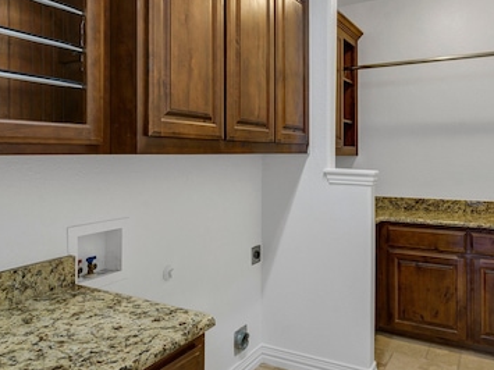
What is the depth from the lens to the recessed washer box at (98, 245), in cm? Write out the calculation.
Opposite edges: (98, 221), (98, 287)
True span across the view ≈ 25.7 cm
Span in the image = 287 − 221 = 66 px
Focal length ≈ 430 px
Distance = focal length × true span / span in the image = 430 × 25.7 / 66 = 167.4 cm
